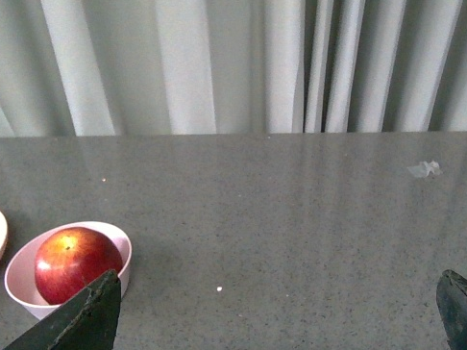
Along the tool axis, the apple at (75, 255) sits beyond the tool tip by 0.193 m.
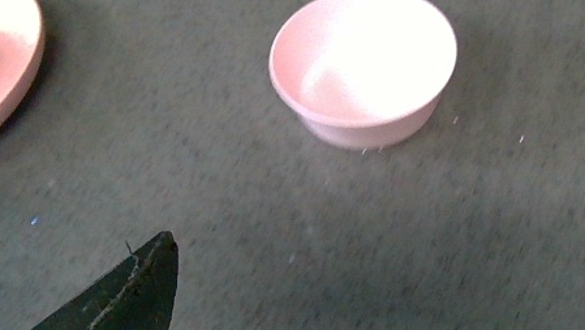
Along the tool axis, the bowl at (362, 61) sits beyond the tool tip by 0.288 m.
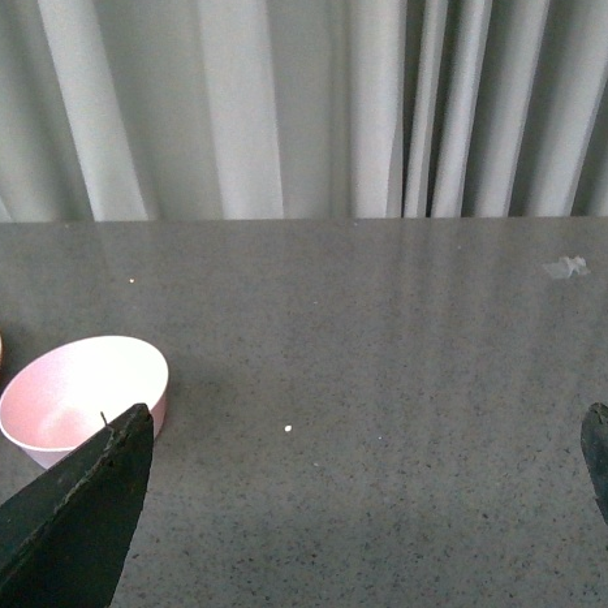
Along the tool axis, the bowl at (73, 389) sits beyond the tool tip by 0.257 m.
